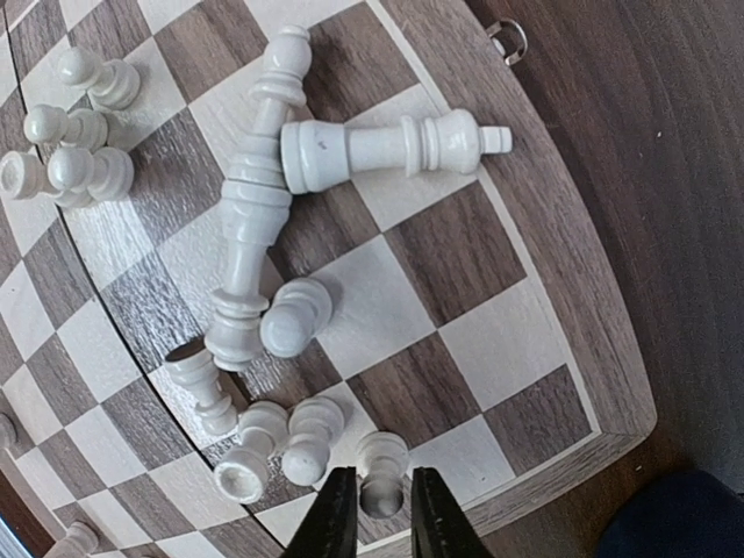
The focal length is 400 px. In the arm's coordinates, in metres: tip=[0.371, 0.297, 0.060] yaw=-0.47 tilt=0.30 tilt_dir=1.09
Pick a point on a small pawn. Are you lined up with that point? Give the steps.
Small pawn: at (316, 423)
Spot straight below the gripper: (384, 487)
Offset right in the image ≈ -0.018 m
Offset up in the image ≈ 0.014 m
Image right, in the arm's axes = (cos(yaw), sin(yaw)) = (cos(-0.47), sin(-0.47)) = (0.892, -0.453)
Image up, in the arm's axes = (-sin(yaw), cos(yaw)) = (0.453, 0.892)
Move = offset right * image right + offset up * image up = -0.018 * (0.892, -0.453) + 0.014 * (0.453, 0.892) = (-0.010, 0.021) m
Target = tip + move = (0.371, 0.297) + (-0.010, 0.021) = (0.361, 0.318) m
Distance to move = sqrt((-0.010)^2 + 0.021^2) = 0.023 m
Lined up (within 0.02 m)? 0.023 >= 0.02, so no
